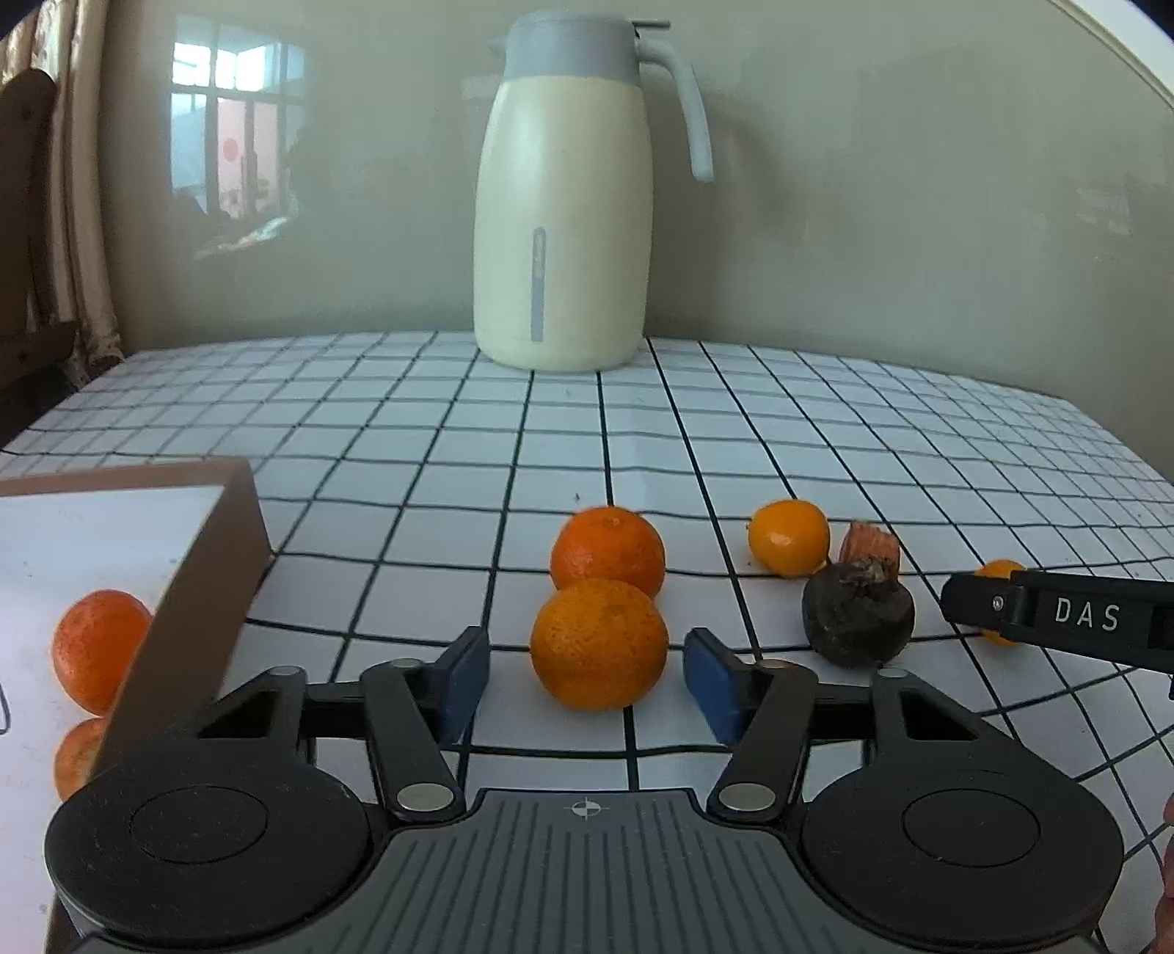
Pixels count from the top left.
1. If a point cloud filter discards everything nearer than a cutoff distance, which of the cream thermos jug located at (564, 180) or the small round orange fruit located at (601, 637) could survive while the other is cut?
the cream thermos jug
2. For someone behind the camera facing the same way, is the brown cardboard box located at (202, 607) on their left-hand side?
yes
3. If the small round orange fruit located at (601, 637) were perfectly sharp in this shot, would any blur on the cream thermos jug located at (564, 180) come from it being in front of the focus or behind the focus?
behind the focus
